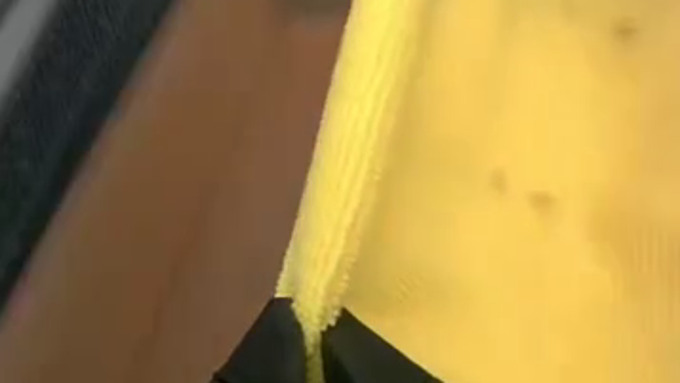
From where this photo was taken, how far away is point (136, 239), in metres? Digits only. 0.19
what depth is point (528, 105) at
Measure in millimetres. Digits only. 204
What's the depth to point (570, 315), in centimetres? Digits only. 17
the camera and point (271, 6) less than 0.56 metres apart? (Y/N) Y
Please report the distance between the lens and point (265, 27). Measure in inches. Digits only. 11
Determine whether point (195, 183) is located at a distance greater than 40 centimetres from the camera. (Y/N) N
